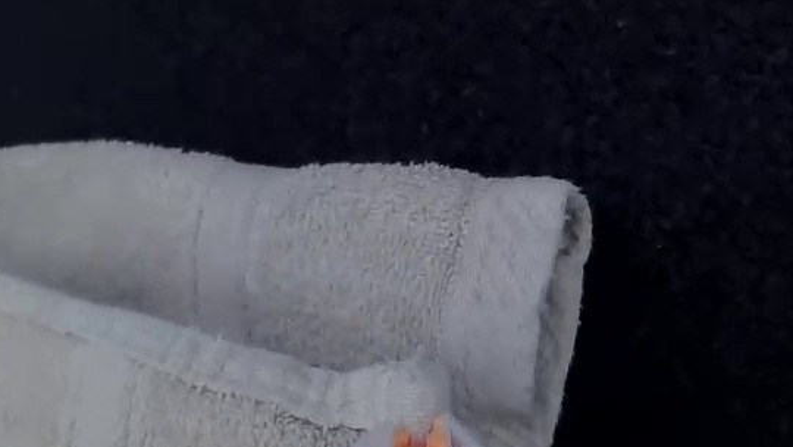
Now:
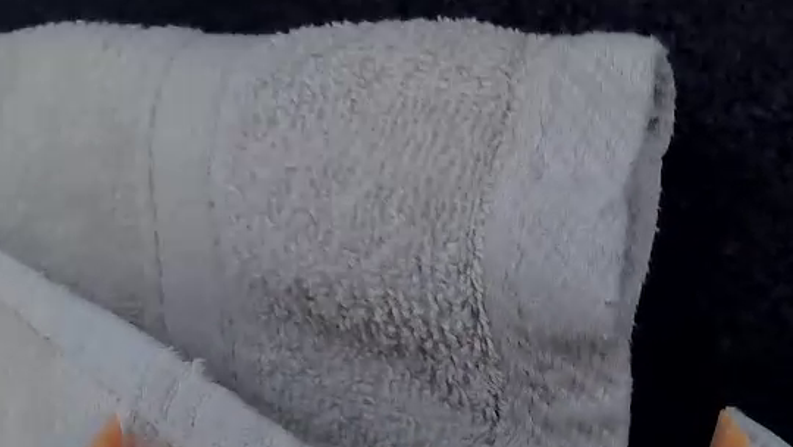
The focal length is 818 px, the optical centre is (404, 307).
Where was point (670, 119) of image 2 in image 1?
[588, 237]
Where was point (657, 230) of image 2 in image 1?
[579, 322]
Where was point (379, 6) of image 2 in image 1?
[372, 136]
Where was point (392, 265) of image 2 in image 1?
[379, 353]
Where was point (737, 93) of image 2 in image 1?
[646, 208]
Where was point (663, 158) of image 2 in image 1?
[584, 267]
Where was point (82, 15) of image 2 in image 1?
[129, 126]
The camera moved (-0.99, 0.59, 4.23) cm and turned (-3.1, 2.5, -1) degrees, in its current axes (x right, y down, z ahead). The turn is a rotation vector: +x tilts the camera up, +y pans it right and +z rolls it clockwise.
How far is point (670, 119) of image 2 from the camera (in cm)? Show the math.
In image 1: (588, 237)
Lens distortion: too large to triangulate
Depth by eye ≈ 11.0 cm
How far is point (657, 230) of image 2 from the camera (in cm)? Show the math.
In image 1: (579, 322)
Lens distortion: too large to triangulate
Depth by eye ≈ 11.8 cm
